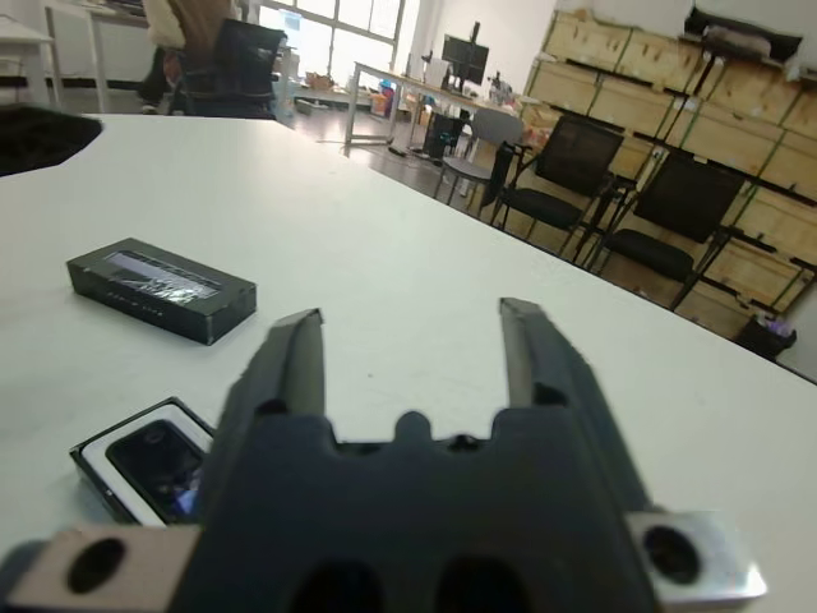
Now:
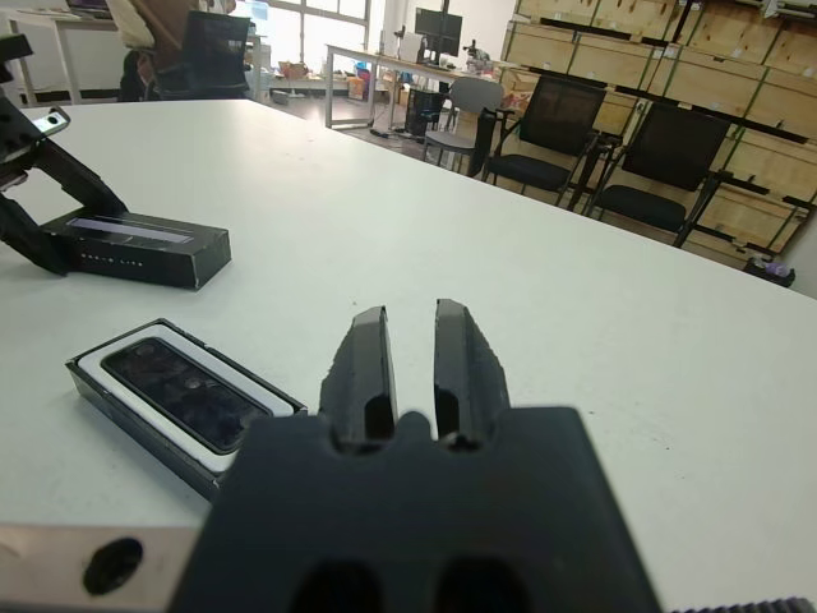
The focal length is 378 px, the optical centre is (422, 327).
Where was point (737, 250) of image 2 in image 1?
[740, 306]
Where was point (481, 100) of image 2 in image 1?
[501, 133]
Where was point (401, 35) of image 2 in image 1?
[428, 59]
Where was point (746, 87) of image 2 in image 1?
[762, 147]
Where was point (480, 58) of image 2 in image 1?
[503, 90]
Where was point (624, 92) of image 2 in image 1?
[642, 139]
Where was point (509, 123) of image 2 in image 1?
[527, 158]
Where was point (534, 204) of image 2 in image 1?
[551, 260]
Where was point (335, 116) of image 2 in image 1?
[355, 131]
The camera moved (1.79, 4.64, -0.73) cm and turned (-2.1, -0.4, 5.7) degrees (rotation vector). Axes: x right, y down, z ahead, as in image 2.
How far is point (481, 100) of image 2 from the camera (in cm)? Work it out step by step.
Same point in image 1: (501, 133)
Lens distortion: small
With the camera's turn undone = (501, 133) rotated by (2.1, 0.4, -5.7) degrees = (485, 108)
Parallax in y = 108 − 100 = 8 px, too small to triangulate
Depth ≈ 223.5 cm
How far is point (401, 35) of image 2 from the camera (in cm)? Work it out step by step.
Same point in image 1: (428, 59)
Lens distortion: small
With the camera's turn undone = (428, 59) rotated by (2.1, 0.4, -5.7) degrees = (403, 38)
Parallax in y = 38 − 35 = 3 px, too small to triangulate
Depth ≈ 324.6 cm
